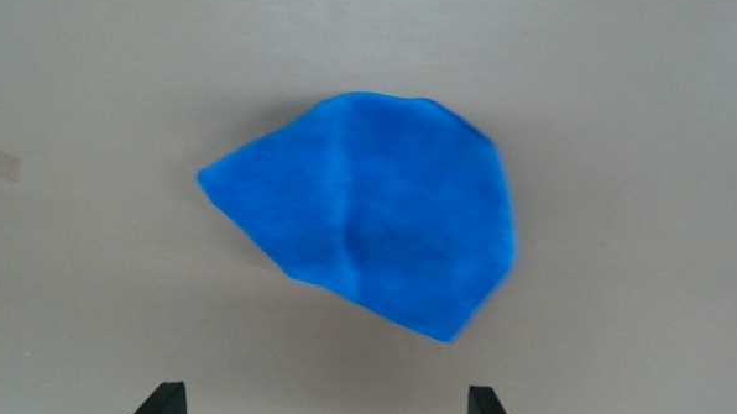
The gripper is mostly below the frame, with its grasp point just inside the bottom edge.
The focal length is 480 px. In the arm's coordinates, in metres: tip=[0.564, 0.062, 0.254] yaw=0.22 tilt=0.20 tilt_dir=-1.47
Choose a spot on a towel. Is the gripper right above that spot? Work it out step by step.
Towel: at (372, 215)
Spot straight below the gripper: (353, 201)
Gap right in the picture ≈ 0.015 m
Gap up in the picture ≈ -0.014 m
Picture right, in the arm's axes = (cos(yaw), sin(yaw)) = (cos(0.22), sin(0.22)) = (0.976, 0.218)
Picture up, in the arm's axes = (-sin(yaw), cos(yaw)) = (-0.218, 0.976)
Move = gap right × picture right + gap up × picture up = 0.015 × (0.976, 0.218) + (-0.014) × (-0.218, 0.976) = (0.018, -0.010) m
Goal = tip + move = (0.564, 0.062) + (0.018, -0.010) = (0.582, 0.052) m
Distance to move = √(0.018² + (-0.010)²) = 0.021 m
Lined up (within 0.02 m)? 0.021 ≥ 0.02, so no
